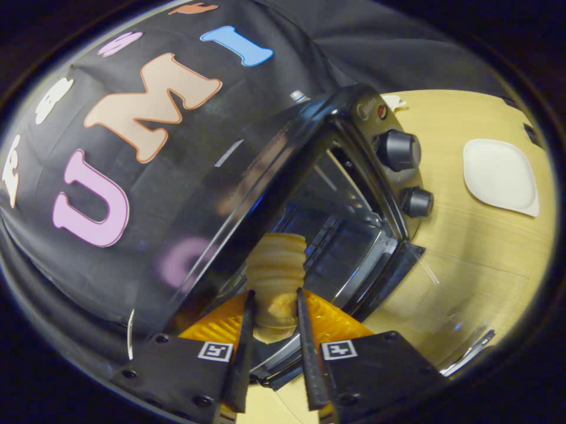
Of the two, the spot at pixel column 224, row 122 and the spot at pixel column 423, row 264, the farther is the spot at pixel column 224, row 122.
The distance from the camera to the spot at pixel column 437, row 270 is 14.0 centimeters.
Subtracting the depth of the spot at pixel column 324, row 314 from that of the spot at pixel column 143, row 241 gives 36.5 centimeters.
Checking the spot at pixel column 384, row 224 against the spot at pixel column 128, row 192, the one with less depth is the spot at pixel column 384, row 224.
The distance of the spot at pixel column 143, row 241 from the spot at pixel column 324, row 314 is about 57.1 centimeters.
